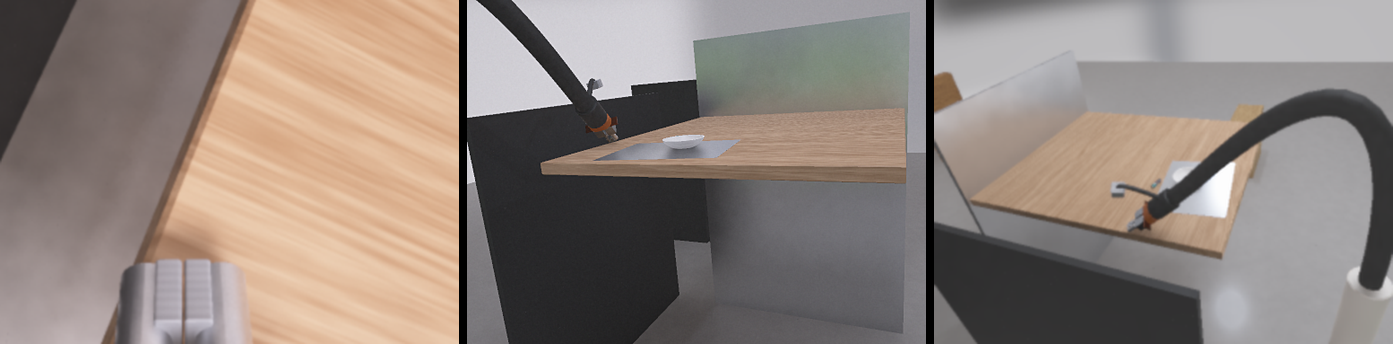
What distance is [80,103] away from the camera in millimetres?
1053

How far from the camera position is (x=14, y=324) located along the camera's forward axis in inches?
37.41

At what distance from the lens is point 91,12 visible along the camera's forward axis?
42.95 inches

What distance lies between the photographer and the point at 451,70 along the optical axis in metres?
0.195

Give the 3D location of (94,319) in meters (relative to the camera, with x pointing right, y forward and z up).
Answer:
(-0.246, 0.989, -0.267)

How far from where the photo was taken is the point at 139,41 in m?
1.107

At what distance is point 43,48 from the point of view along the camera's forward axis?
967mm

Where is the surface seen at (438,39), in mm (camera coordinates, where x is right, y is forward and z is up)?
(70, 196, 45)

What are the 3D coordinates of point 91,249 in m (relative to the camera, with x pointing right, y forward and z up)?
(-0.255, 1.010, -0.143)

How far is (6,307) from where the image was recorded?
95.1 cm

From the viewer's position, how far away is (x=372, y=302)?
0.566ft

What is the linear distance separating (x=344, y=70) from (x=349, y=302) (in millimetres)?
73

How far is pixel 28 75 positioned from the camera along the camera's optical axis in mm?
943
